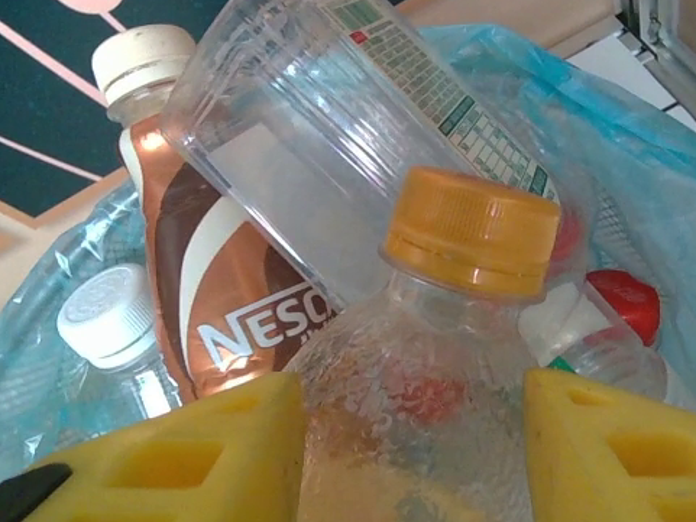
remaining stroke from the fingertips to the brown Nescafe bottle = 5.3 cm
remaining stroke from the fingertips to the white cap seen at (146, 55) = 9.9 cm
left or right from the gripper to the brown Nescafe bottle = left
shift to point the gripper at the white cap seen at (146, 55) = left by 7.6 cm; up by 3.4 cm
